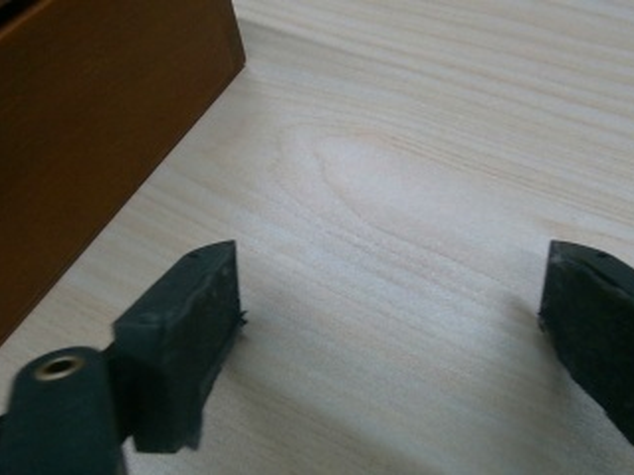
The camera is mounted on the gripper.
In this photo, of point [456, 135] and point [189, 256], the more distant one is point [456, 135].
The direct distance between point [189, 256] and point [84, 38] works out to six centimetres.
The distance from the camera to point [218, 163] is thirteen centimetres.
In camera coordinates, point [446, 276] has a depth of eleven centimetres.
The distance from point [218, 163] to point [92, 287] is five centimetres.
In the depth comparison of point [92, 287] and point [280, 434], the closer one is point [280, 434].
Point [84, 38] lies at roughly ten centimetres from the camera.
